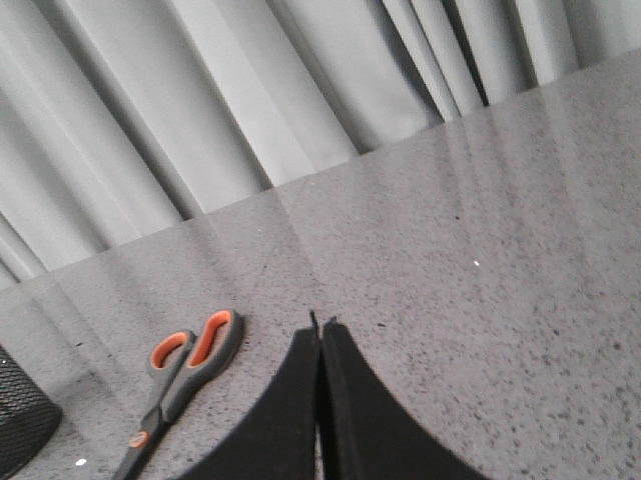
* **the scissors at (185, 360) left-right relation to gripper:** left
